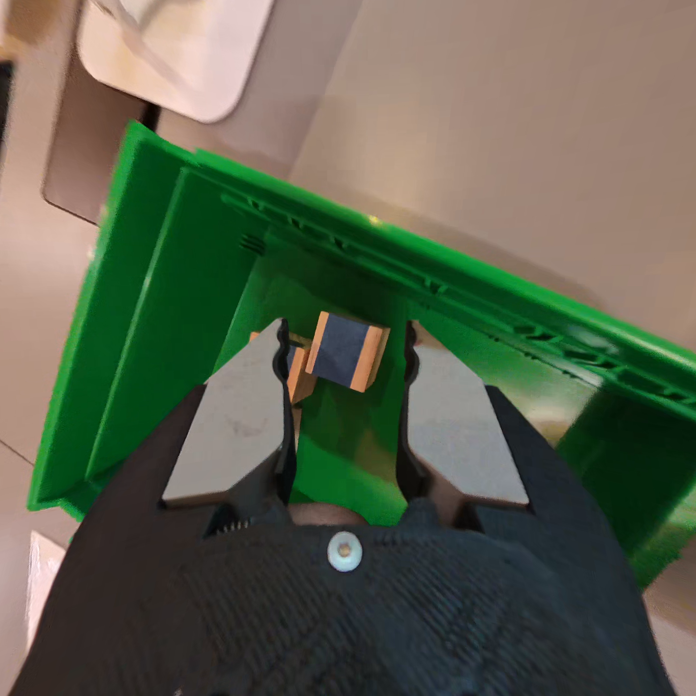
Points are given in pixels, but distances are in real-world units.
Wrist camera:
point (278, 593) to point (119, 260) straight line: 162 millimetres
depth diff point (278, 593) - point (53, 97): -220 millimetres
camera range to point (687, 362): 82 millimetres
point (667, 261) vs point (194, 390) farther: point (667, 261)
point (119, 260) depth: 143 millimetres
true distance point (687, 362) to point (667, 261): 123 millimetres
